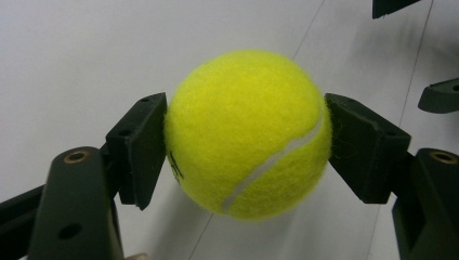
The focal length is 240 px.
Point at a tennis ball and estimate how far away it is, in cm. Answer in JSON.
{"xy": [247, 124], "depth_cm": 7.7}
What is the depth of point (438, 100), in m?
0.12
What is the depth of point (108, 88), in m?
0.15
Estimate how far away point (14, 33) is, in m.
0.16
